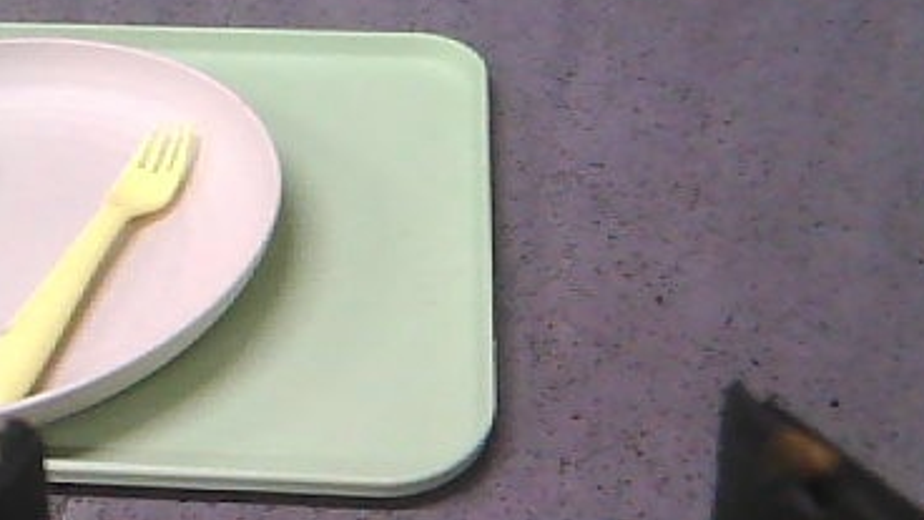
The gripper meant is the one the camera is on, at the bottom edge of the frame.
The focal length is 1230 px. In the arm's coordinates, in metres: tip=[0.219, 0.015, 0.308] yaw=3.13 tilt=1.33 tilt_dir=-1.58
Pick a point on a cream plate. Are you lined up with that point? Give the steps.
Cream plate: pixel (59, 111)
Where the gripper would land if it went straight down: below the image
Error right in the image ≈ -0.135 m
Error up in the image ≈ 0.370 m
Image right, in the arm's axes = (cos(yaw), sin(yaw)) = (cos(3.13), sin(3.13)) = (-1.000, 0.012)
Image up, in the arm's axes = (-sin(yaw), cos(yaw)) = (-0.012, -1.000)
Move = error right * image right + error up * image up = -0.135 * (-1.000, 0.012) + 0.370 * (-0.012, -1.000) = (0.131, -0.372) m
Target = tip + move = (0.219, 0.015) + (0.131, -0.372) = (0.350, -0.357) m
Length of the move = sqrt(0.131^2 + (-0.372)^2) = 0.394 m
Lined up (within 0.02 m)? 0.394 >= 0.02, so no
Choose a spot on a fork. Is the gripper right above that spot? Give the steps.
Fork: pixel (151, 177)
Where the gripper would land if it went straight down: below the image
Error right in the image ≈ -0.091 m
Error up in the image ≈ 0.323 m
Image right, in the arm's axes = (cos(yaw), sin(yaw)) = (cos(3.13), sin(3.13)) = (-1.000, 0.012)
Image up, in the arm's axes = (-sin(yaw), cos(yaw)) = (-0.012, -1.000)
Move = error right * image right + error up * image up = -0.091 * (-1.000, 0.012) + 0.323 * (-0.012, -1.000) = (0.087, -0.324) m
Target = tip + move = (0.219, 0.015) + (0.087, -0.324) = (0.306, -0.309) m
Length of the move = sqrt(0.087^2 + (-0.324)^2) = 0.335 m
Lined up (within 0.02 m)? 0.335 >= 0.02, so no
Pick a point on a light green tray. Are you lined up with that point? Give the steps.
Light green tray: pixel (342, 378)
Where the gripper would land if it went straight down: below the image
Error right in the image ≈ -0.017 m
Error up in the image ≈ 0.220 m
Image right, in the arm's axes = (cos(yaw), sin(yaw)) = (cos(3.13), sin(3.13)) = (-1.000, 0.012)
Image up, in the arm's axes = (-sin(yaw), cos(yaw)) = (-0.012, -1.000)
Move = error right * image right + error up * image up = -0.017 * (-1.000, 0.012) + 0.220 * (-0.012, -1.000) = (0.014, -0.220) m
Target = tip + move = (0.219, 0.015) + (0.014, -0.220) = (0.233, -0.205) m
Length of the move = sqrt(0.014^2 + (-0.220)^2) = 0.220 m
Lined up (within 0.02 m)? 0.220 >= 0.02, so no
